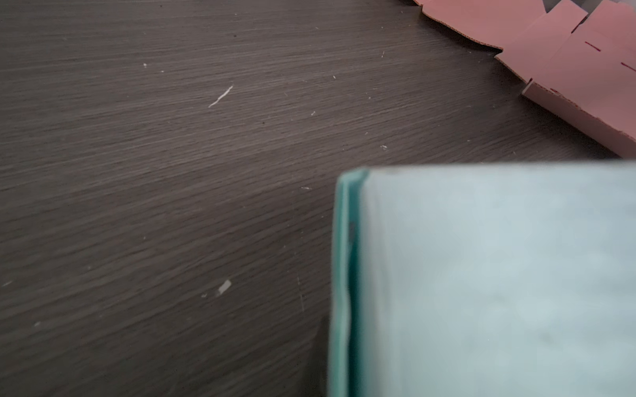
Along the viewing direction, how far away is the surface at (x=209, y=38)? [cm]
21
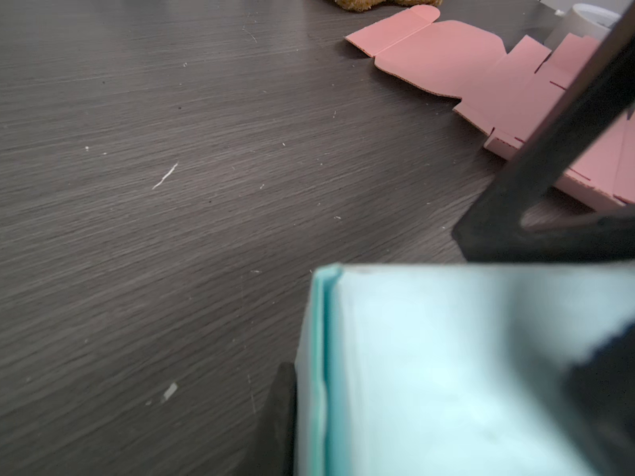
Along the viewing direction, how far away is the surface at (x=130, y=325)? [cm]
12
